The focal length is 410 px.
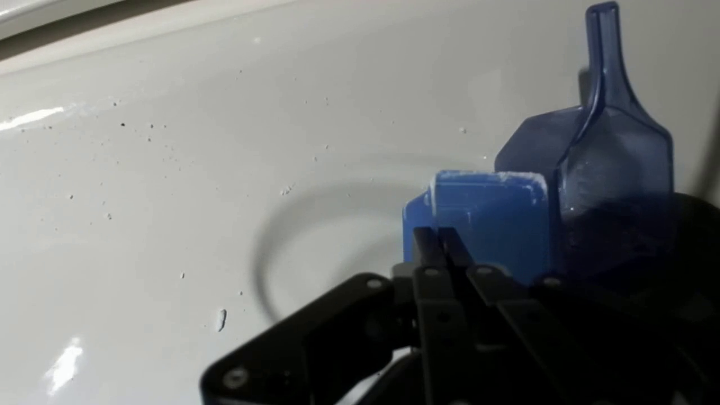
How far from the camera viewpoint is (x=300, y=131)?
0.225 metres

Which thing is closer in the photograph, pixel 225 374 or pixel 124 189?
pixel 225 374

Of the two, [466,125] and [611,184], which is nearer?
[611,184]

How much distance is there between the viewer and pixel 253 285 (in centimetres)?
23.5

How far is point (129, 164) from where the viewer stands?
0.208 m

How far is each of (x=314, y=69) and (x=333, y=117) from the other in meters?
0.027

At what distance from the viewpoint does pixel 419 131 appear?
239 millimetres

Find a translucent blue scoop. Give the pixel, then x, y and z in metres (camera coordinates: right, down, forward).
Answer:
[618, 157], at (0.125, -0.024, 0.202)

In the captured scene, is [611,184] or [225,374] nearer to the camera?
[225,374]

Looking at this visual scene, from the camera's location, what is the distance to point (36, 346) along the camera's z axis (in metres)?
0.215

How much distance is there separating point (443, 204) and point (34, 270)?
8.06 inches

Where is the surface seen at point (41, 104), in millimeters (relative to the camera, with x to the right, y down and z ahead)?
(-152, -48, 195)

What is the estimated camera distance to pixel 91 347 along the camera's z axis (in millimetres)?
221

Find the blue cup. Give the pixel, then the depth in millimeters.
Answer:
[500,211], 178 millimeters

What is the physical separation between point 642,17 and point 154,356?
1.157 ft

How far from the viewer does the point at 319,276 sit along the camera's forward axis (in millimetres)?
243

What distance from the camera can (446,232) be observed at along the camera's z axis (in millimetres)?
159

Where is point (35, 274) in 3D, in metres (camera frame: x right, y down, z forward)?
(-0.165, 0.035, 0.208)

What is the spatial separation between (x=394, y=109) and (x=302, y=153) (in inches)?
2.27
